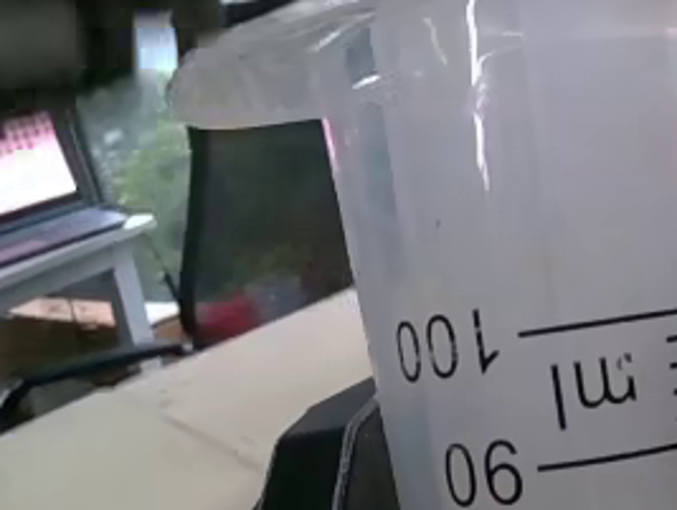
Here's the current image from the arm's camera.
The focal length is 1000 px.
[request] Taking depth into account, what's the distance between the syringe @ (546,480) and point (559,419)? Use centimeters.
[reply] 0.5 cm
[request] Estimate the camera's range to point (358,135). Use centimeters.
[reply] 8.6 cm
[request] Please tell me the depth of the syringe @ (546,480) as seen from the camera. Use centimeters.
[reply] 7.6 cm
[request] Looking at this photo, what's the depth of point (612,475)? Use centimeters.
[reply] 7.5 cm
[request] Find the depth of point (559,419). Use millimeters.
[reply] 76 mm
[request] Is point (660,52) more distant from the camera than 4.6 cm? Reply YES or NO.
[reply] YES
